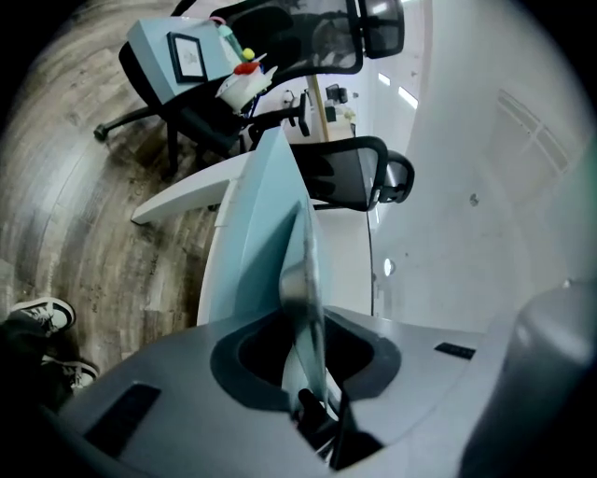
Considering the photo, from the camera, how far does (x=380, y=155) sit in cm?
44.9

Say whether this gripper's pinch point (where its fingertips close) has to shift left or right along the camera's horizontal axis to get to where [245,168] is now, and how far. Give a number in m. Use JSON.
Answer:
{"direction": "left", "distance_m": 0.078}

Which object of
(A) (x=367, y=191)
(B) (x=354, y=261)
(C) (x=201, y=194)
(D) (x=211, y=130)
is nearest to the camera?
(C) (x=201, y=194)

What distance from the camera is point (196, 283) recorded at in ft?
2.46

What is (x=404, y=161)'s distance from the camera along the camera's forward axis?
1.596ft

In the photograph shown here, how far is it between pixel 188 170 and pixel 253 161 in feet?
2.82

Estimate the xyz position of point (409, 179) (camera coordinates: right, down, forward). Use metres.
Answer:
(0.491, -0.260, 0.516)

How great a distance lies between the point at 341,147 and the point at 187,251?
3.161ft

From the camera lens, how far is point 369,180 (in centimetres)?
60.8

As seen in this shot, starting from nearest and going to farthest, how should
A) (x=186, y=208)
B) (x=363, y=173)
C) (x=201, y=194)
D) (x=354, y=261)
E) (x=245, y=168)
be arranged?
(x=245, y=168)
(x=201, y=194)
(x=186, y=208)
(x=363, y=173)
(x=354, y=261)

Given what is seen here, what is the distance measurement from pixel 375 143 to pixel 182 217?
100.3 centimetres

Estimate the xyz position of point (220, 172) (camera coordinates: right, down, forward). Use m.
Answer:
(-0.121, -0.098, 0.185)

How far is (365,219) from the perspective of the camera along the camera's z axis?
3.006 ft

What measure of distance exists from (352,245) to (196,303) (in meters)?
1.07

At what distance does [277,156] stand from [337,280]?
2.610 ft

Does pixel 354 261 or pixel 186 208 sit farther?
pixel 354 261

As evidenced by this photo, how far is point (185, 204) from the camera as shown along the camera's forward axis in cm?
23.1

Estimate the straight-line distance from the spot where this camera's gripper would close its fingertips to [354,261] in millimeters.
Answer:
799

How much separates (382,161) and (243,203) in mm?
570

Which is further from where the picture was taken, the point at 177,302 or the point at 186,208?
the point at 177,302

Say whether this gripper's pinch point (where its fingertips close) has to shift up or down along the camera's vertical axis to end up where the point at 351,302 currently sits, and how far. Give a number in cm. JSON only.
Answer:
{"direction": "down", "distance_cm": 32.6}

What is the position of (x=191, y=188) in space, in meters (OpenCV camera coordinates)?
(-0.188, -0.085, 0.202)

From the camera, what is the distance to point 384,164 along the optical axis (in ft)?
1.57

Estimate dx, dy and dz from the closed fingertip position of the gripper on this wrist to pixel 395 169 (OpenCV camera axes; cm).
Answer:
(41.4, -35.8, 41.8)

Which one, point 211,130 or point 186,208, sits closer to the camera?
point 186,208

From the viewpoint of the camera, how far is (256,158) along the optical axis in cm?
14.8

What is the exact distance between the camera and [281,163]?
0.16m
